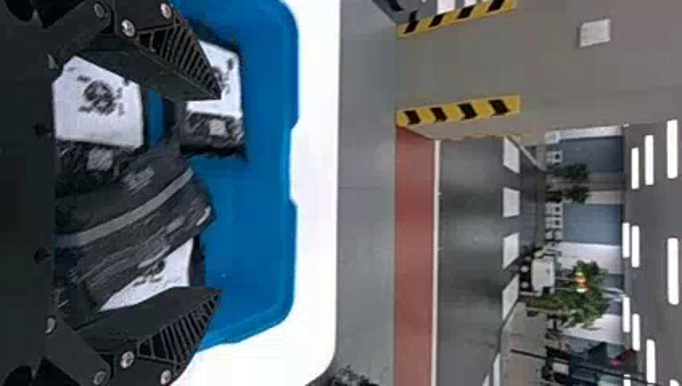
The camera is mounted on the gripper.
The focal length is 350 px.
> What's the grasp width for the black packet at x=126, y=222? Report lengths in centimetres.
6.7 cm
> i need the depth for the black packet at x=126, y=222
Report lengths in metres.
About 0.229 m.
